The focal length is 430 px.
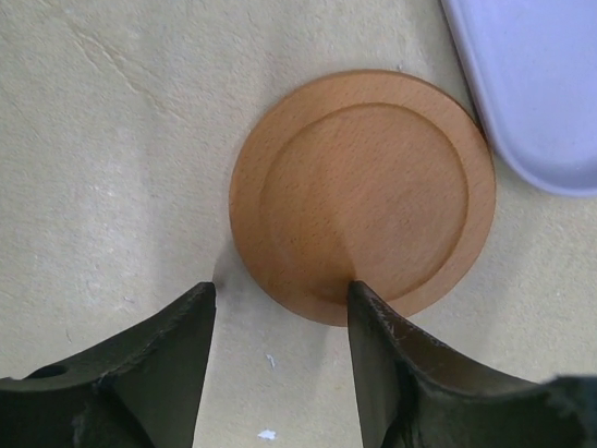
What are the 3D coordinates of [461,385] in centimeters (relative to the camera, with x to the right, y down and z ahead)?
(2.4, 2.4, 6.3)

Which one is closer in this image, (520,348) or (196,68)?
(196,68)

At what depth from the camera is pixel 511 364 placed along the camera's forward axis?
17.1 cm

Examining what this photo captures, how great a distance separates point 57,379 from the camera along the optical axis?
2.66 inches

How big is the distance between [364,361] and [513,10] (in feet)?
0.373

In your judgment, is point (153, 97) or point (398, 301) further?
point (398, 301)

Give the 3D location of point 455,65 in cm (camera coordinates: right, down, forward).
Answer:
(5.1, -5.1, 13.4)

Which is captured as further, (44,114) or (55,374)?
(44,114)

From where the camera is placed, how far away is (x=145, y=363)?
8.0 centimetres

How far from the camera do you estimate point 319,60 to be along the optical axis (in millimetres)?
133

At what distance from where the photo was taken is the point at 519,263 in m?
0.157

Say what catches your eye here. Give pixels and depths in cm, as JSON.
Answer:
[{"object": "light orange-brown coaster", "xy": [361, 195], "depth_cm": 14.3}]

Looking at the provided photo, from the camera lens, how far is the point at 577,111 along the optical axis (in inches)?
5.41

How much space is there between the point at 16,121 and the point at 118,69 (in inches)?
1.48

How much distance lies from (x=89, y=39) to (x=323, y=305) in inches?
4.56

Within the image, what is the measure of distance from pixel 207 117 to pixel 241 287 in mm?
61

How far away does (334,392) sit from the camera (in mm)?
173

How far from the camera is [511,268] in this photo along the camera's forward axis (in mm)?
158
